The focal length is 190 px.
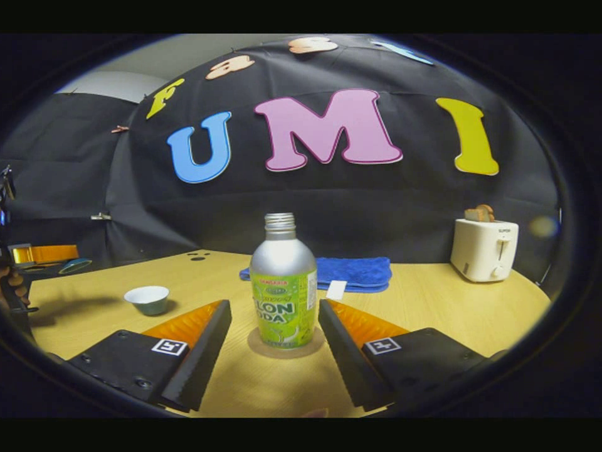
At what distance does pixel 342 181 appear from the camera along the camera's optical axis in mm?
535

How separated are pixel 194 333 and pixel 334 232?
0.52 m

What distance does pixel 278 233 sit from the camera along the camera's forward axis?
0.18 m

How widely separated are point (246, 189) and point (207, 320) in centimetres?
55.9

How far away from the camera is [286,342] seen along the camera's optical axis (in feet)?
0.57

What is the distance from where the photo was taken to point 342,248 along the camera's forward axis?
0.58 m

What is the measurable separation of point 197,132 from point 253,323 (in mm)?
766

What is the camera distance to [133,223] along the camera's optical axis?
0.54 meters

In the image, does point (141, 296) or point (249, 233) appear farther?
point (249, 233)

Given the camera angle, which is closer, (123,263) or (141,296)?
(141,296)

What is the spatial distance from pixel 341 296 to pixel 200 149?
727 millimetres

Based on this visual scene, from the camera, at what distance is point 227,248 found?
0.68 metres

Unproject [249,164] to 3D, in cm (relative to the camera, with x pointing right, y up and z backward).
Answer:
(-16.2, 23.2, -57.8)

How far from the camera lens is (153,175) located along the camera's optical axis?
54.5 centimetres

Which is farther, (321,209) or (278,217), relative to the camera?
(321,209)

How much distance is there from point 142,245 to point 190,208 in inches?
11.53

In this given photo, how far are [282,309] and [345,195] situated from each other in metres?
0.45

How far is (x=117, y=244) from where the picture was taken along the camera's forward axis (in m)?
0.50

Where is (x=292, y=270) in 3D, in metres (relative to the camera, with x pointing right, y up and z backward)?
(-0.007, -0.044, -0.164)

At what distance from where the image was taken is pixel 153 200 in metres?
0.57

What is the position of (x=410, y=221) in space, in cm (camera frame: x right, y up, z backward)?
(34.8, 2.5, -51.7)
